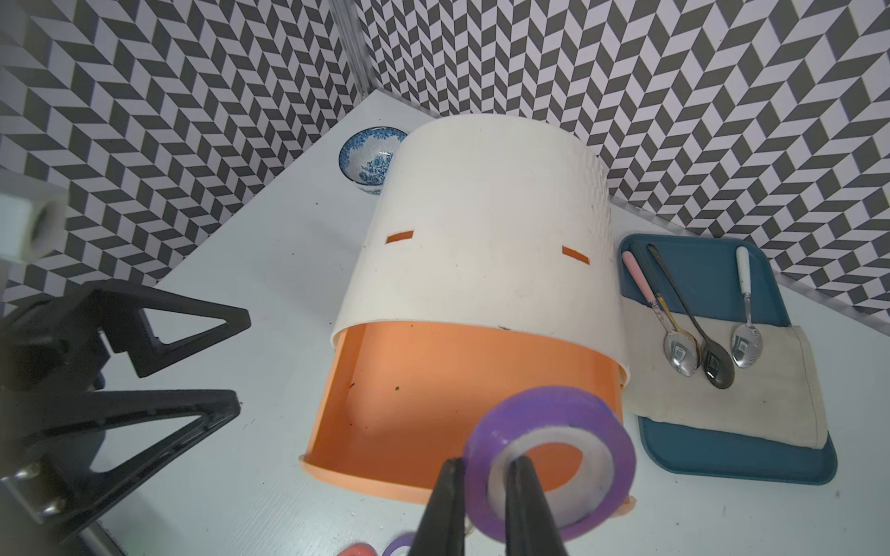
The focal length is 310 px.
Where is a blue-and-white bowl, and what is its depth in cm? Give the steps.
Pixel: (369, 149)
Edges: (355, 182), (381, 126)
Size in the image = √((381 − 355)² + (182 − 126)²) = 62 px
Physical size ≈ 9.9 cm
Depth = focal length × physical size / size in the image = 310 × 9.9 / 62 = 49.5 cm
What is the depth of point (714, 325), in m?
0.429
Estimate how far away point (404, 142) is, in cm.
25.3
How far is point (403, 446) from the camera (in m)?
0.212
